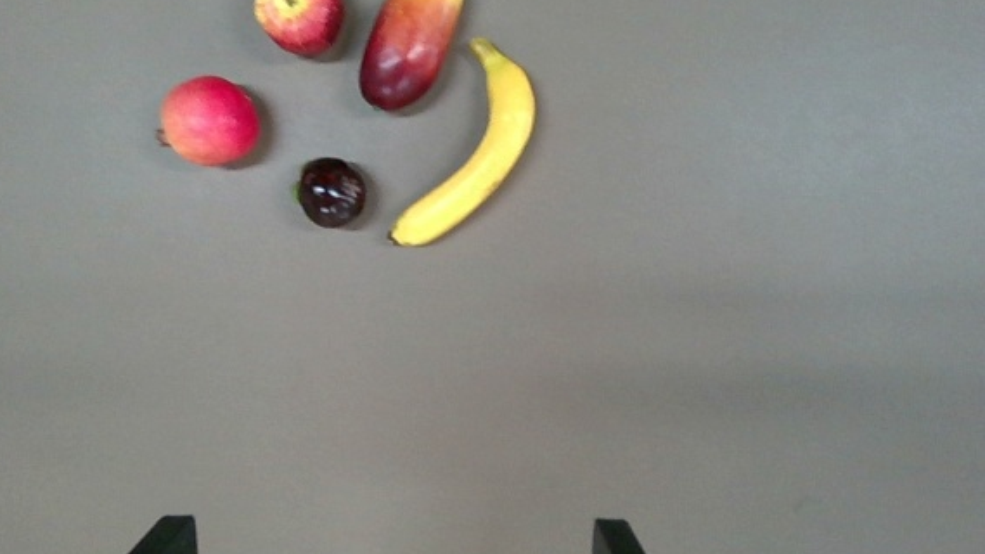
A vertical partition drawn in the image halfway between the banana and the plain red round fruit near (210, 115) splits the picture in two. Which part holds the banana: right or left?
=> right
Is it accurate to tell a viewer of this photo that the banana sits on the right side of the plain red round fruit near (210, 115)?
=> yes
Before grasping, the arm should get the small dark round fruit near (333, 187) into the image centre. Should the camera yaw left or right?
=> left
